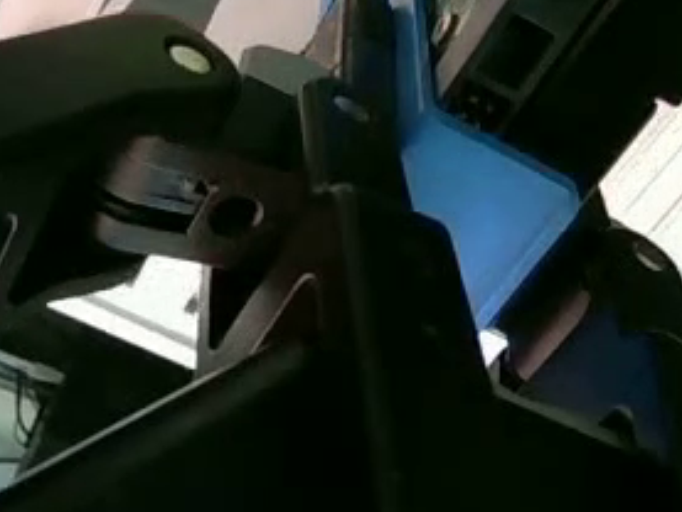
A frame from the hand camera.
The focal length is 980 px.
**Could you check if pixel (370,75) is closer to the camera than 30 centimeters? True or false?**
True

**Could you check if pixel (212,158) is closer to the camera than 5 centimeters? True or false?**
False

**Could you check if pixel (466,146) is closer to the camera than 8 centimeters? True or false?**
False

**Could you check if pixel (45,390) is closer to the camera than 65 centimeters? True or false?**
False

